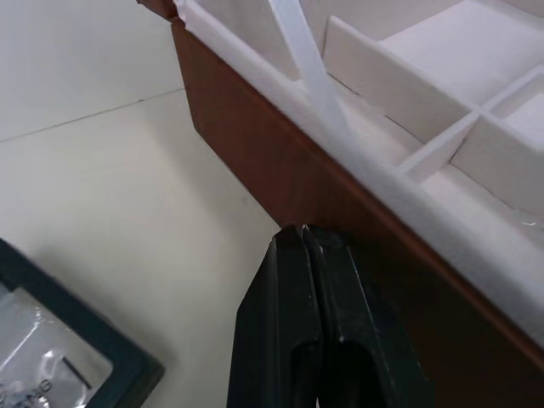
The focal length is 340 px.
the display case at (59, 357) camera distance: 3.9 inches
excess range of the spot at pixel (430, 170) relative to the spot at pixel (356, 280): 2.5 inches
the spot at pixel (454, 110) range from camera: 5.2 inches
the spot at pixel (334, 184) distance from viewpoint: 3.1 inches
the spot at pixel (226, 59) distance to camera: 3.9 inches
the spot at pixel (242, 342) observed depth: 2.3 inches
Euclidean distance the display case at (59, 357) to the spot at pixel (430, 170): 5.6 inches
